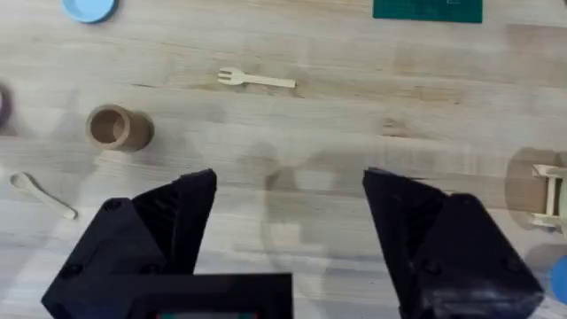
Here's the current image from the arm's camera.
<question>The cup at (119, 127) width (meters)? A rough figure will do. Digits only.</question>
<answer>0.05</answer>
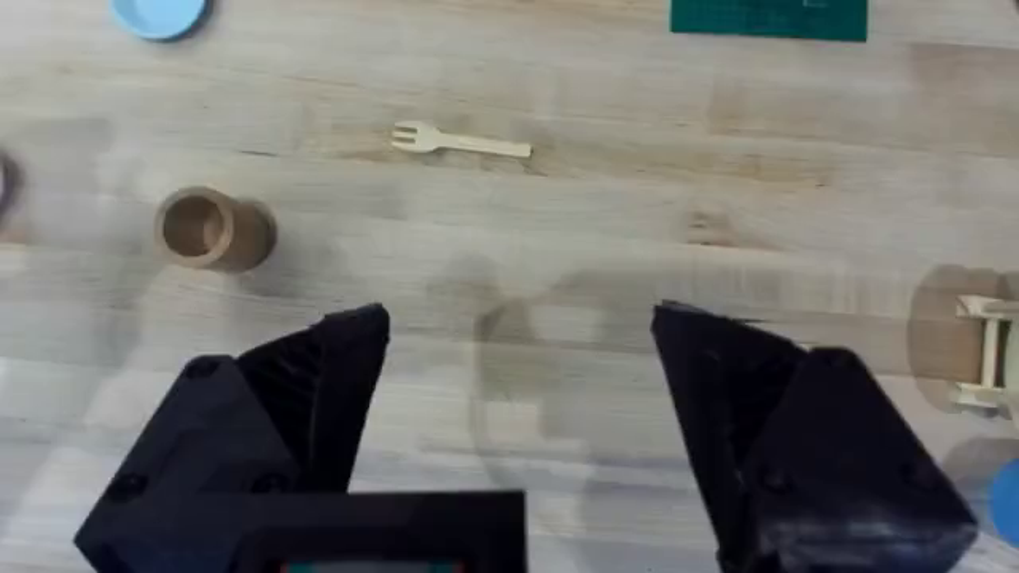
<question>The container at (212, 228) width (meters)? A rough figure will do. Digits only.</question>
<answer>0.06</answer>
